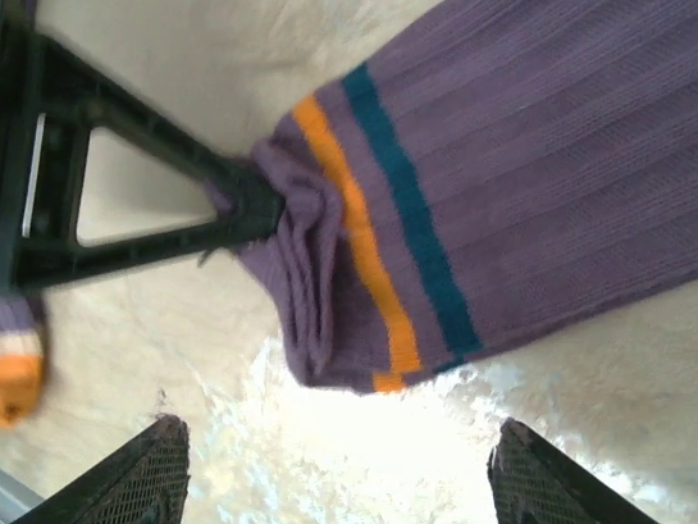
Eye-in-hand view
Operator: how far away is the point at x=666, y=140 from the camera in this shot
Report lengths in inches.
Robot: 4.9
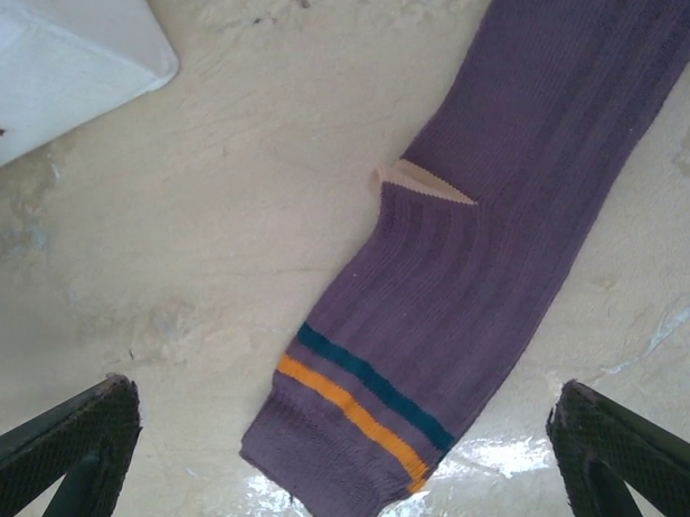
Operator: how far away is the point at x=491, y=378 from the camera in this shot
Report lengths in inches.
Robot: 8.1
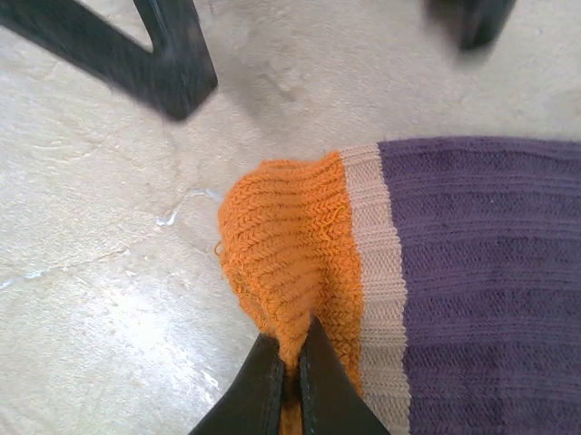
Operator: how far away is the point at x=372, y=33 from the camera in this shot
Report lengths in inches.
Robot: 4.7
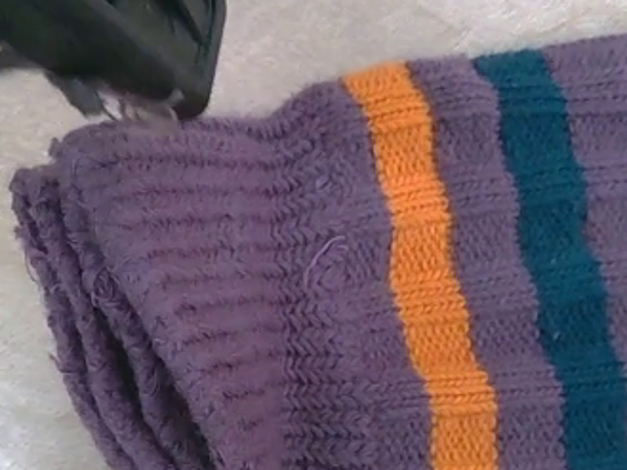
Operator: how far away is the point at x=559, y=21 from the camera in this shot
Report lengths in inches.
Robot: 4.9
